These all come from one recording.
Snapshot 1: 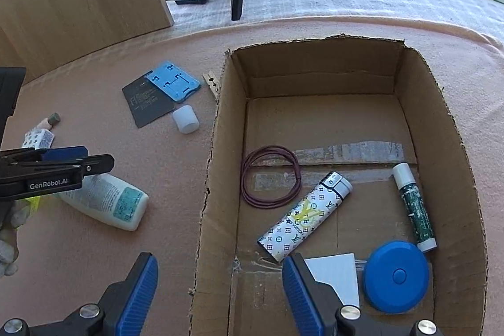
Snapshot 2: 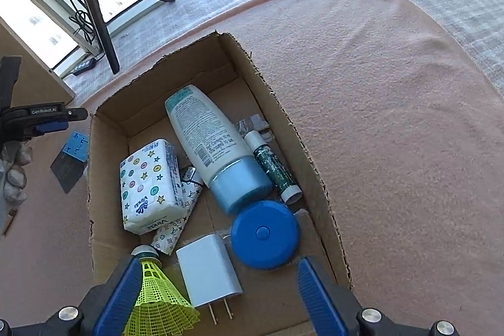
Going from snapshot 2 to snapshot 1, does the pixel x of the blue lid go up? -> yes
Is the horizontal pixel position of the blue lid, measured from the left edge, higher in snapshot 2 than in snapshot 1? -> no
